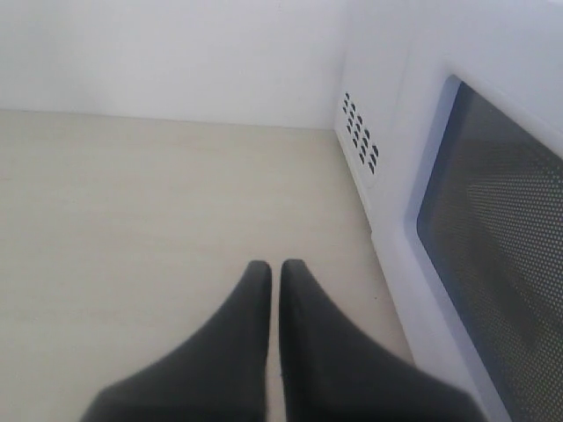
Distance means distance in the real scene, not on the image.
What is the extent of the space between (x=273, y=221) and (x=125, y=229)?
0.149 meters

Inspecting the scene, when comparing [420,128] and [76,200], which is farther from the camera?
[76,200]

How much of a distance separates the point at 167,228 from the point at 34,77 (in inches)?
13.10

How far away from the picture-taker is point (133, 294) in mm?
357

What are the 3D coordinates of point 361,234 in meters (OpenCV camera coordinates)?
(0.086, 0.045, 0.457)

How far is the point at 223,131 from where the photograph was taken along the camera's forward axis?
641 millimetres

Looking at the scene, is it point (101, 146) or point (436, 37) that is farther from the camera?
point (101, 146)

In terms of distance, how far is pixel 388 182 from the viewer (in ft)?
1.306

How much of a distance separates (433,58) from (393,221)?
0.470 ft

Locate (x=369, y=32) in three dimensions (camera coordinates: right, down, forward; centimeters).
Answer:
(10.0, -17.6, 48.4)

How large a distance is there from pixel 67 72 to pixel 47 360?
0.421 metres

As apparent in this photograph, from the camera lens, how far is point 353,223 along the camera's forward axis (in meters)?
0.471

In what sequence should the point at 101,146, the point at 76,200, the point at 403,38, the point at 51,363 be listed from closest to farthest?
the point at 51,363 < the point at 403,38 < the point at 76,200 < the point at 101,146

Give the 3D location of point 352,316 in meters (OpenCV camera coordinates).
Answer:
(0.060, 0.103, 0.359)

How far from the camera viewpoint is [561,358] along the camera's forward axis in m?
0.200

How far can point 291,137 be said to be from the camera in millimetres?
645

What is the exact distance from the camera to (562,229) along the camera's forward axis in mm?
205

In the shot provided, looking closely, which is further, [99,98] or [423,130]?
[99,98]

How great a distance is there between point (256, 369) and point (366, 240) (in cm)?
39.5

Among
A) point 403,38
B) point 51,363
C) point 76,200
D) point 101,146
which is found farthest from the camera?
point 101,146

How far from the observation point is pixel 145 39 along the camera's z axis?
0.567 meters

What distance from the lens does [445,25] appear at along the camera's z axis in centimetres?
30.5

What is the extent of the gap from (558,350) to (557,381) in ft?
0.047
